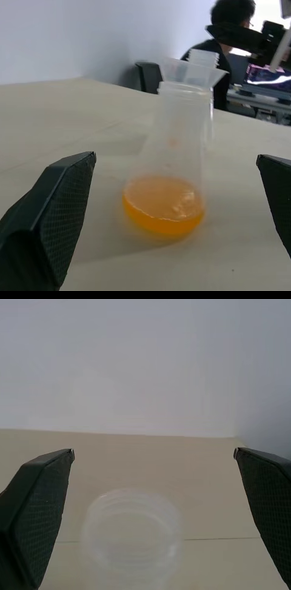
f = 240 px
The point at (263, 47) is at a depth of 0.279 m.
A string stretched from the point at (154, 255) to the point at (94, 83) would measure 0.751 m.
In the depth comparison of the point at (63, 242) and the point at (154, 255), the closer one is the point at (63, 242).
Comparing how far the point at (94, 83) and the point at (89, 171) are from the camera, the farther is the point at (94, 83).
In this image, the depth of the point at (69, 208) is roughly 0.074 m.
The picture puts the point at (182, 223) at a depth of 0.226 m.
